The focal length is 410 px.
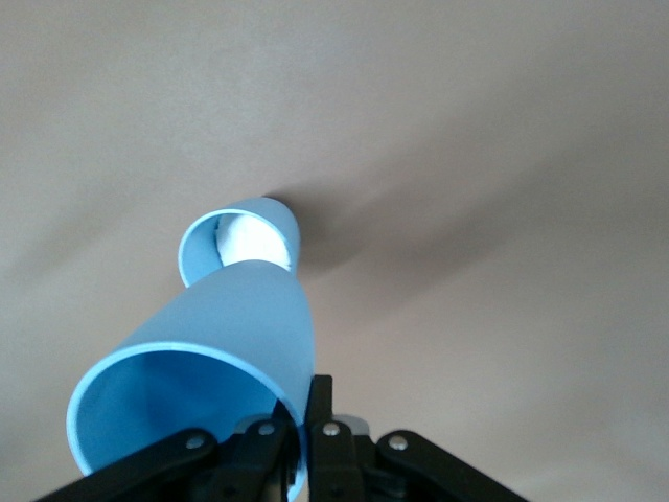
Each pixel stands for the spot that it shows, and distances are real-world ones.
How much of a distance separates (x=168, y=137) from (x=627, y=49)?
0.379m

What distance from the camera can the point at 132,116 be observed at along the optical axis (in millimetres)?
346

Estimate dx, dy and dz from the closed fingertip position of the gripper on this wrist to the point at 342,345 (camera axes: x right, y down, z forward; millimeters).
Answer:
(16, 34, 244)

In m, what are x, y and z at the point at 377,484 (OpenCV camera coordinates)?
(0.011, 0.062, 0.107)

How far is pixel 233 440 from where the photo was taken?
0.387 ft

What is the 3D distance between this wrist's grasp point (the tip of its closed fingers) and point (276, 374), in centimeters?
5.2

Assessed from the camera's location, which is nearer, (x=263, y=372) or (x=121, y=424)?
(x=263, y=372)

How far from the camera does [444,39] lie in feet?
1.038

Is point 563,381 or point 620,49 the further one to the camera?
point 563,381

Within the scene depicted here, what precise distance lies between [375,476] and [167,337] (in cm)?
6.9

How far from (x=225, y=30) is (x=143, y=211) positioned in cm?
17.4

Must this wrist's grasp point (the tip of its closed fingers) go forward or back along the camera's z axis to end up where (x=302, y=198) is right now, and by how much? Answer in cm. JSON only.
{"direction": "forward", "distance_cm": 19.8}

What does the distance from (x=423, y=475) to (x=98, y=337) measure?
42.1cm

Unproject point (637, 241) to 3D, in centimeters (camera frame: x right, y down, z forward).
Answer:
(26.9, -1.0, 36.0)

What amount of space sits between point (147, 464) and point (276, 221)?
20.0cm

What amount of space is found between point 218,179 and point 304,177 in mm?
77

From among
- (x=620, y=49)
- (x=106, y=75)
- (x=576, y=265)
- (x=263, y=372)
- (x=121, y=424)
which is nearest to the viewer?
(x=263, y=372)

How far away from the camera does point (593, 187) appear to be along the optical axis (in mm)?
347

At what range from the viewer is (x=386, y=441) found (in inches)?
4.34

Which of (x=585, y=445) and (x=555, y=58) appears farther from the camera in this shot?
(x=585, y=445)

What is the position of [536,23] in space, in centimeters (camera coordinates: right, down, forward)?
(15.5, -17.7, 31.0)

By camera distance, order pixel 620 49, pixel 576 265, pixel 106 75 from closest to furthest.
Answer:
1. pixel 620 49
2. pixel 106 75
3. pixel 576 265

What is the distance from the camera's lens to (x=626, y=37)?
0.310m

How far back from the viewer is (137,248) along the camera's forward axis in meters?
0.385

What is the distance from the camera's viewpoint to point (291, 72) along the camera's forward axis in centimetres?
33.0

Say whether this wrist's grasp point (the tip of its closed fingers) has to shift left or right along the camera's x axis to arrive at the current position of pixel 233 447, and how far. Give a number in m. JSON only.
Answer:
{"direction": "left", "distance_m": 0.019}

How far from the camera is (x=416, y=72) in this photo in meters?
0.325
